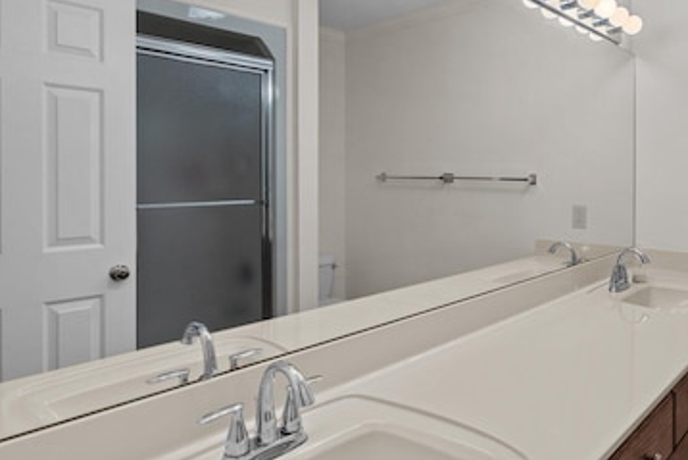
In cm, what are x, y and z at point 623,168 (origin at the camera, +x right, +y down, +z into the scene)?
(127, -28, 227)

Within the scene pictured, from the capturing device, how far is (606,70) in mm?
2159

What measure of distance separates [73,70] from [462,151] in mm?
1045

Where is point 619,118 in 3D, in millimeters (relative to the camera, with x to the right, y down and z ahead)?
(1237, -498, 2231)

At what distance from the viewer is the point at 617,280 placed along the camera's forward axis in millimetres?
2016

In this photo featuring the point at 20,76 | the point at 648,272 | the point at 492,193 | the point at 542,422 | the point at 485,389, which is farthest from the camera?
the point at 648,272

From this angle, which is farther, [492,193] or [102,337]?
[492,193]

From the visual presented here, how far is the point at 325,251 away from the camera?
1226 mm

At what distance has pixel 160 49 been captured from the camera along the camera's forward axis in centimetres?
94

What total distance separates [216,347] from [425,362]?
532 mm

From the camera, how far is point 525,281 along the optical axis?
181cm

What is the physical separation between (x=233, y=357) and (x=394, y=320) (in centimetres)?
43

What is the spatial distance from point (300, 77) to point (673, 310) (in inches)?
57.6

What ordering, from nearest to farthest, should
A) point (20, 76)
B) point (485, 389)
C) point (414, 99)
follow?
1. point (20, 76)
2. point (485, 389)
3. point (414, 99)

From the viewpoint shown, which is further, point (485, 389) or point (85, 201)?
point (485, 389)

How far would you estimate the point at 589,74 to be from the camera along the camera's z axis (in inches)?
81.6

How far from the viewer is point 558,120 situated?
192cm

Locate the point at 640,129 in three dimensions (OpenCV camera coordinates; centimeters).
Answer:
(139, -46, 231)

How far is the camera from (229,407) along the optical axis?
3.23 feet

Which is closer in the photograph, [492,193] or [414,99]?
[414,99]

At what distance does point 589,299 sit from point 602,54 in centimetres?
106

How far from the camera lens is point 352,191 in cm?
127

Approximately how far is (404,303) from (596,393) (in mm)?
518
